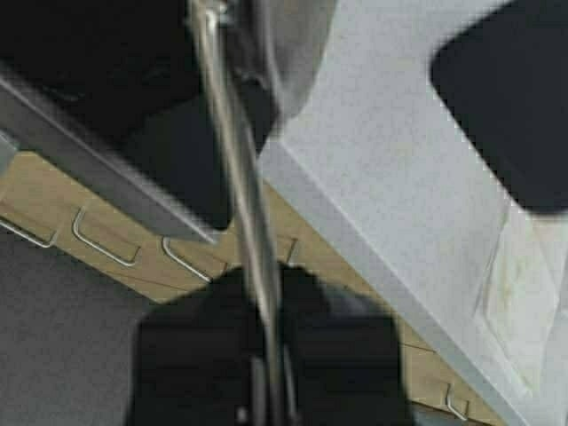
The front-to-back separation from the spot at (161,168) back to the spot at (388,232) is 18 cm.
The distance separating the spot at (388,232) and the spot at (413,278) is roughly 6 cm.
The spot at (120,131) is at a depth of 22 cm.
Of the spot at (413,278) and the spot at (364,93), the shallower in depth is the spot at (364,93).
